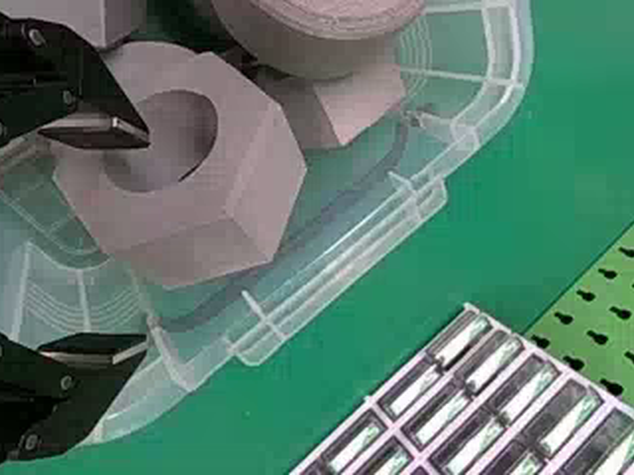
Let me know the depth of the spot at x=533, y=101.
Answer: 44 centimetres
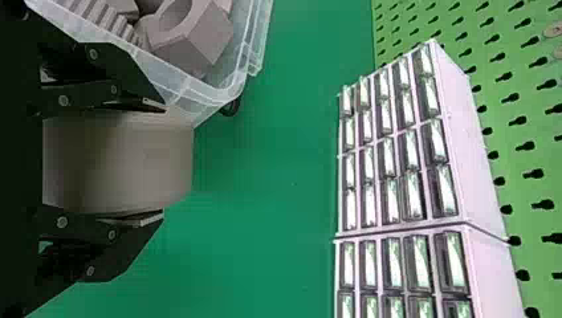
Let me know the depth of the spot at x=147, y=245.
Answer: 33 centimetres
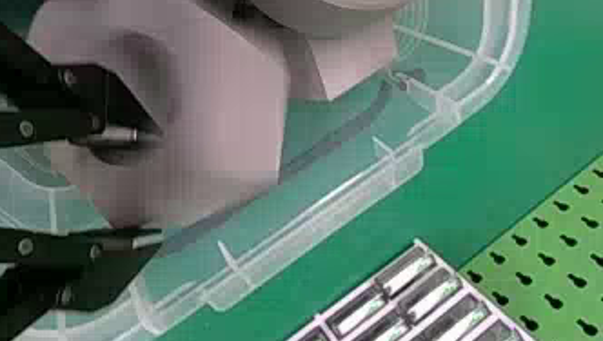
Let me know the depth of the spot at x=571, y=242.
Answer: 59 centimetres
